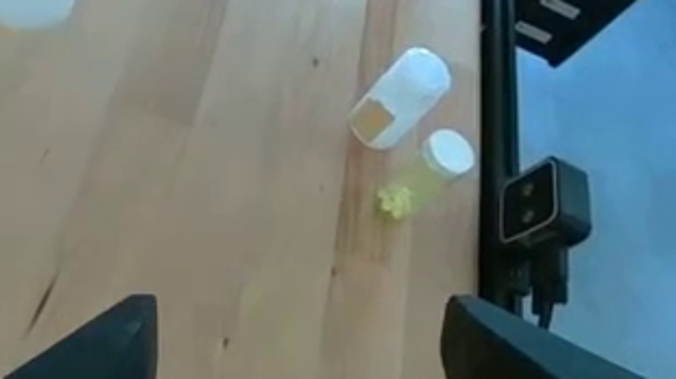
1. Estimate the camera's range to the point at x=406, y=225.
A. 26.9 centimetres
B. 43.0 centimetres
B.
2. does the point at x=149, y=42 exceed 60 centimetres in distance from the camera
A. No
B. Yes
A.
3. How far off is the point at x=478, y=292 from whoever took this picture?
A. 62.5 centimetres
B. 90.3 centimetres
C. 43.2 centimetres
C.
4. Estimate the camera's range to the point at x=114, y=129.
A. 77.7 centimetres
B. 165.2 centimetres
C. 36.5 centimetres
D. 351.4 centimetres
C.
